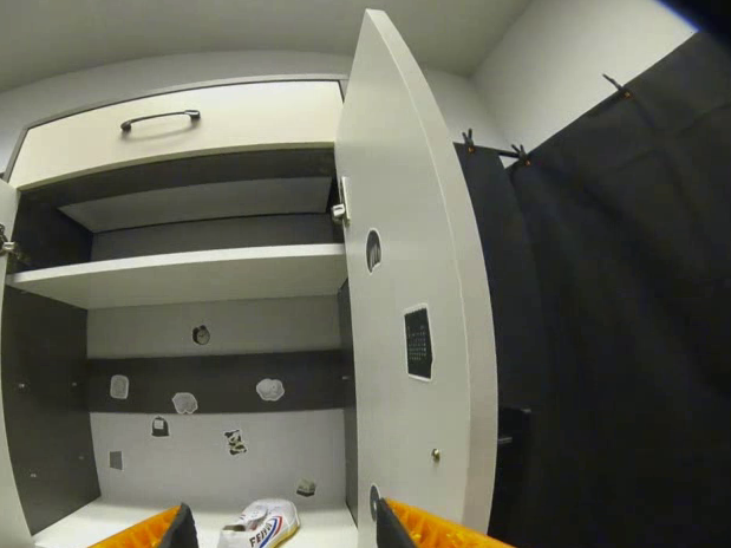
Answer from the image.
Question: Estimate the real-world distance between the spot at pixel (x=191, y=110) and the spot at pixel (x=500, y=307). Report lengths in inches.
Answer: 31.6 inches

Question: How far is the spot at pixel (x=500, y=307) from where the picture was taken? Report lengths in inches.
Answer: 35.2 inches

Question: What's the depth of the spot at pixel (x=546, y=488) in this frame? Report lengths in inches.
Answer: 29.3 inches

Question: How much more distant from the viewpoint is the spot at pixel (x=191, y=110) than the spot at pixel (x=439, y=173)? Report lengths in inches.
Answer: 10.9 inches

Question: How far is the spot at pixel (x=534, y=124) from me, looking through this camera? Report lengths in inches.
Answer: 57.8 inches

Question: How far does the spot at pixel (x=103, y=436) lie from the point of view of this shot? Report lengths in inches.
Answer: 20.8 inches

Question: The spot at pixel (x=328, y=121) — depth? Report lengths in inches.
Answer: 19.8 inches

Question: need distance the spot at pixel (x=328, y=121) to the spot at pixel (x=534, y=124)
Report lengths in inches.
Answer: 54.8 inches

